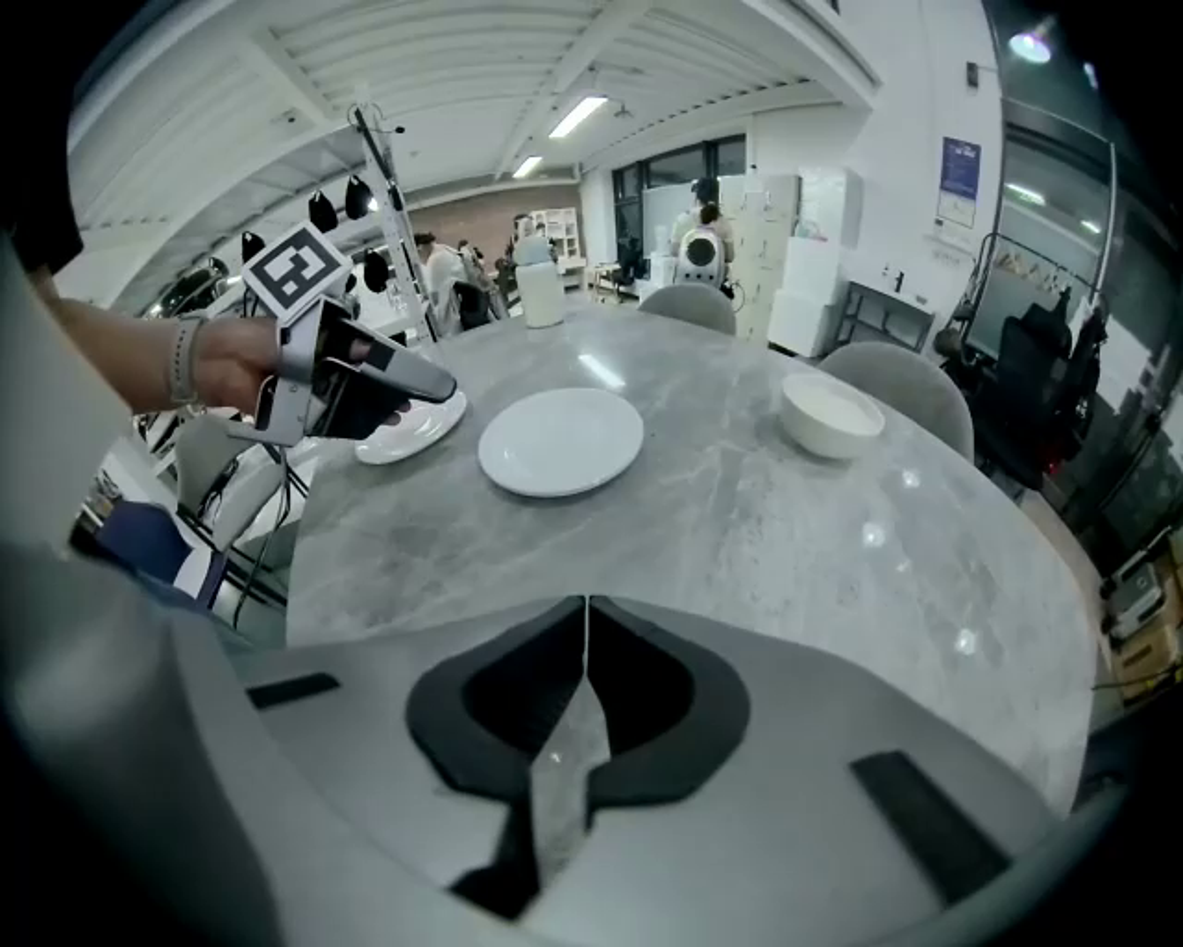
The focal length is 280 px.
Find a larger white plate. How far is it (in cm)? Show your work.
Location: (559, 442)
Edges: (477, 455), (643, 431)
Size in pixels = sqrt((643 - 477)^2 + (455 - 431)^2) = 168 px
Real size: about 15.4 cm
Depth = focal length * real size / size in pixels = 280 * 15.4 / 168 = 25.7 cm
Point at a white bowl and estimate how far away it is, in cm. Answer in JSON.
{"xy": [830, 413], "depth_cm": 19.5}
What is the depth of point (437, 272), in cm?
164.2
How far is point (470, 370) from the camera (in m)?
0.432
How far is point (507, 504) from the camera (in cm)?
22.0
